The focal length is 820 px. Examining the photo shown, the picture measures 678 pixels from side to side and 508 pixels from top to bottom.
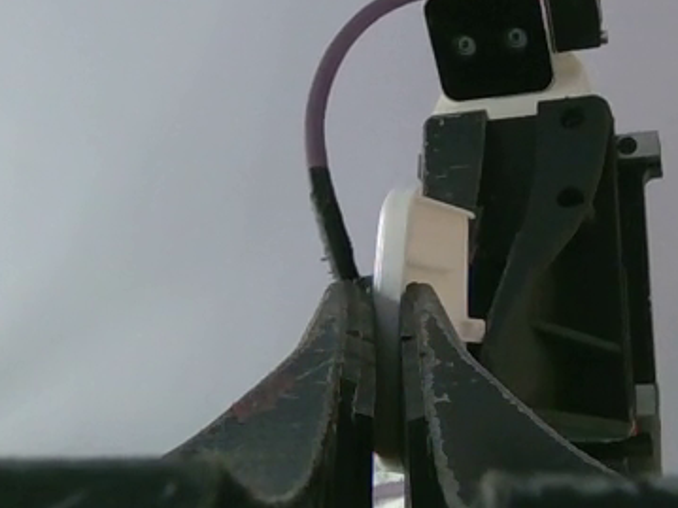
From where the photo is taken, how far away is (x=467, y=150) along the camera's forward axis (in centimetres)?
25.1

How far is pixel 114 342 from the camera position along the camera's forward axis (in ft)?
2.842

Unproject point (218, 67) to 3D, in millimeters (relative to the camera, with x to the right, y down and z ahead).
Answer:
(-116, -183, 796)

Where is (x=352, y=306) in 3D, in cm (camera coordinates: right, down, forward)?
(0.2, 0.8, 12.6)

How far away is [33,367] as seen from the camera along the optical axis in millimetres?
887

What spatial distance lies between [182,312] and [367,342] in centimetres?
75.2

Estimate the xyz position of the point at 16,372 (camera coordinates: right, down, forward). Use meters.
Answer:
(-0.333, 0.121, 0.892)

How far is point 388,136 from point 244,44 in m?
0.165

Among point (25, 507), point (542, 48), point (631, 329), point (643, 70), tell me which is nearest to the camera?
point (25, 507)

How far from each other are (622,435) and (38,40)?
30.05 inches

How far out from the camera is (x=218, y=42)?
792 millimetres

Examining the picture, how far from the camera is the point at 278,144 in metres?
0.800

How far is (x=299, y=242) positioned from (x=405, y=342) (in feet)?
2.291

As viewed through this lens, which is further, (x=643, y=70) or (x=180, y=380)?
(x=180, y=380)

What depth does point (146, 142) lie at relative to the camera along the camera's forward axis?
82.3 centimetres

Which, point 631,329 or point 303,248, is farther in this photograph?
point 303,248

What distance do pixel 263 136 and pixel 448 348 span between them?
71.0cm

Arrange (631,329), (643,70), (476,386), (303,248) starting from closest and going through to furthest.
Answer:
(476,386) < (631,329) < (643,70) < (303,248)

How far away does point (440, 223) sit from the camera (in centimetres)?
14.9

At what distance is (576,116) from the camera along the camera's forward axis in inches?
9.49

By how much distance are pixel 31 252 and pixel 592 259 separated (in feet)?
2.435

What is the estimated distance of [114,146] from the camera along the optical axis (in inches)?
32.65

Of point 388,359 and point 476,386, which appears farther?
point 388,359
